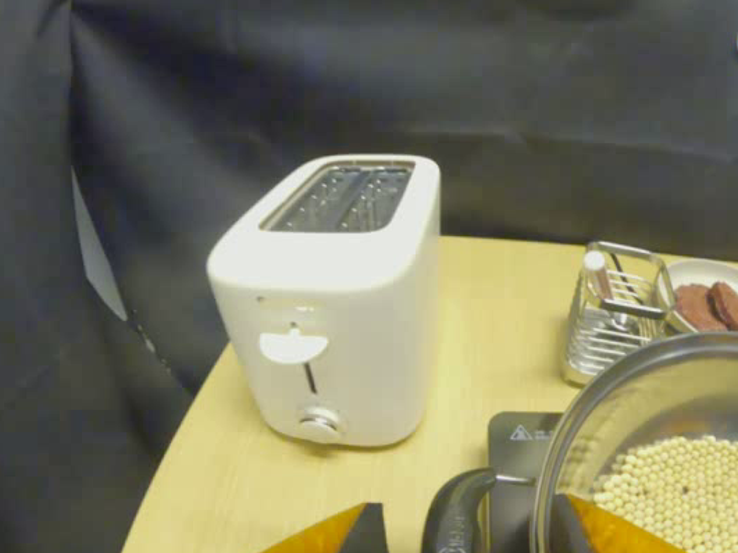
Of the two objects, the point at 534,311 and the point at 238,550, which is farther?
the point at 534,311

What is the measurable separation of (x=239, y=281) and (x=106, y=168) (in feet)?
1.73

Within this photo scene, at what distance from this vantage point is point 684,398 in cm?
18.5

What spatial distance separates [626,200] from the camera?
521 millimetres

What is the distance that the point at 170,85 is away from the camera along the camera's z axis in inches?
20.44

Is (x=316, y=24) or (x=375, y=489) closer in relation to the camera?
(x=375, y=489)

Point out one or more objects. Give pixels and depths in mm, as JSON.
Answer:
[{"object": "white toaster", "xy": [328, 298], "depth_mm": 228}, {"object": "black induction cooktop", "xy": [521, 441], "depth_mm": 254}]

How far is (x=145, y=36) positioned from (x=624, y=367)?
687 millimetres

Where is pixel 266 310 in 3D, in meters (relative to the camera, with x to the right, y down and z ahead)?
(-0.056, 0.020, 0.237)

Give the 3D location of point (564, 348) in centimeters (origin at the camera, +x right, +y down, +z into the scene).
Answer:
(17.6, 7.3, 36.9)

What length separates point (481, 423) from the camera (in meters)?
0.33

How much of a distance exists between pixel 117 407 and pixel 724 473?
0.65m

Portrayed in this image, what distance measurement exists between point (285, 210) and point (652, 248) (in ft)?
1.72

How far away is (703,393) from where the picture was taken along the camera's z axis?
0.18 m

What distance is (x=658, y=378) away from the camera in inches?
7.13

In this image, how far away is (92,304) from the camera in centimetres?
53.4

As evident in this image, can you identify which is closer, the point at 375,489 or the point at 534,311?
the point at 375,489

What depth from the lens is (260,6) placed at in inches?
17.83
